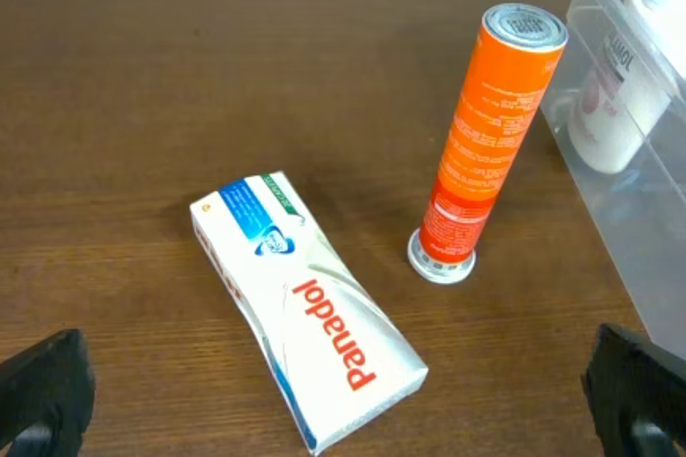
Measured from the camera, the orange cylindrical tube is 0.160 meters away.
The real-world width of the orange cylindrical tube is close to 0.026 meters.
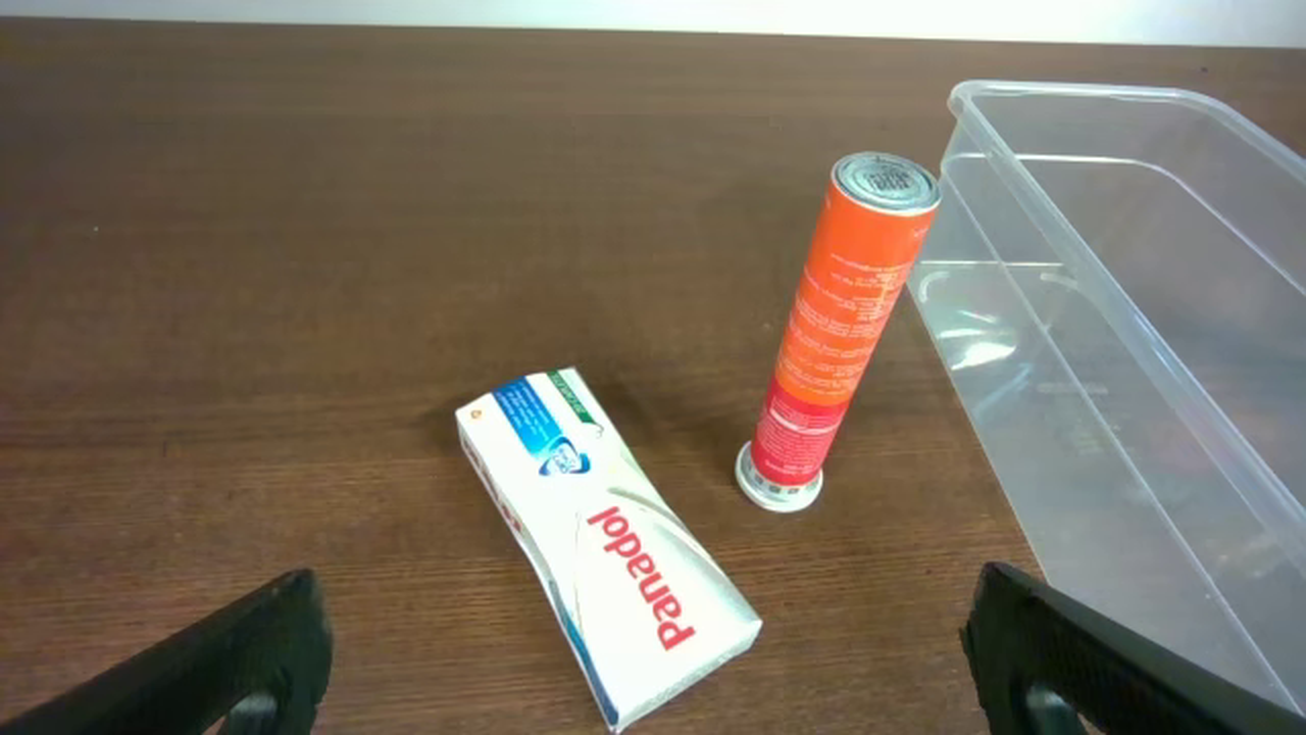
Measured from the camera, the orange cylindrical tube is 0.161 meters away.
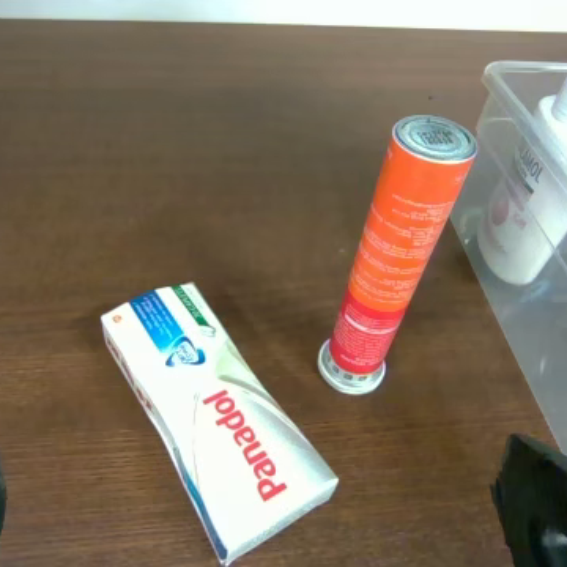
Measured from the camera, the orange cylindrical tube is 0.160 meters away.
